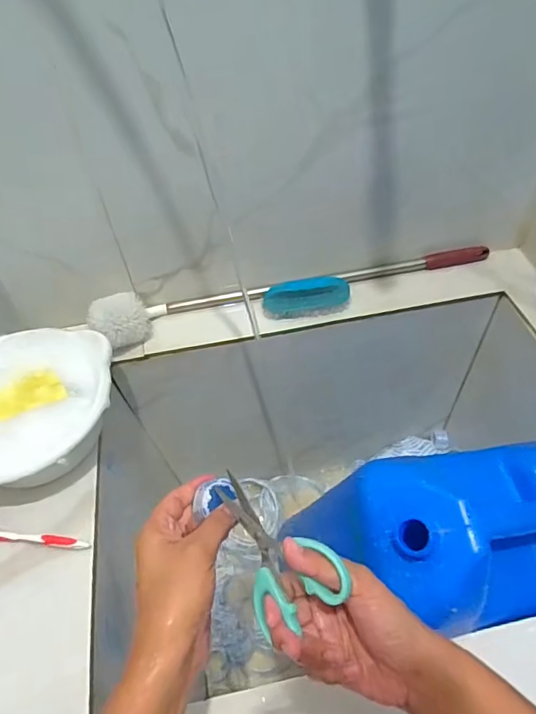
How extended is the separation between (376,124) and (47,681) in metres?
0.681

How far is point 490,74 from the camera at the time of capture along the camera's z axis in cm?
57.1

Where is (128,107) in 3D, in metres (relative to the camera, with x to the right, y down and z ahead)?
(-0.149, -0.265, 0.524)

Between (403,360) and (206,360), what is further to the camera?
(403,360)

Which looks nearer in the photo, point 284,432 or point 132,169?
point 132,169

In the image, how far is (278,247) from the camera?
67.9cm

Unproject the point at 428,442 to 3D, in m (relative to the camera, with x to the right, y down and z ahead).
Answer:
(0.312, 0.166, 0.957)

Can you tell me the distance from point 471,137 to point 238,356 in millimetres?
419

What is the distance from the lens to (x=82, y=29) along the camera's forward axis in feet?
1.575

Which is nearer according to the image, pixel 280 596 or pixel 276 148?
pixel 280 596

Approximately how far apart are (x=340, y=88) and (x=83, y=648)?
0.638m

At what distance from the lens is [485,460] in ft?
1.652

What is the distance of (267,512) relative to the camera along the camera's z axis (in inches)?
37.41

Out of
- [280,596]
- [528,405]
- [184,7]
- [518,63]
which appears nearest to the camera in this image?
[280,596]

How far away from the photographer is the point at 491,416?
0.859 meters

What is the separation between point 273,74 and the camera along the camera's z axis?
53.7cm

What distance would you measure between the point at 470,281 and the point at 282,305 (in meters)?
0.288

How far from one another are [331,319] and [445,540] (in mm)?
366

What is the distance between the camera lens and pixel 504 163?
2.075 feet

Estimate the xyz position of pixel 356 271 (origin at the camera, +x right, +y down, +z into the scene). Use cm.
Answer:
(13.2, -12.8, 73.8)

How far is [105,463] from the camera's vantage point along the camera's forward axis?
0.611 m

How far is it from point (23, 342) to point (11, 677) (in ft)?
1.106

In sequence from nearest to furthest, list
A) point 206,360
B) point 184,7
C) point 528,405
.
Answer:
point 184,7 < point 206,360 < point 528,405
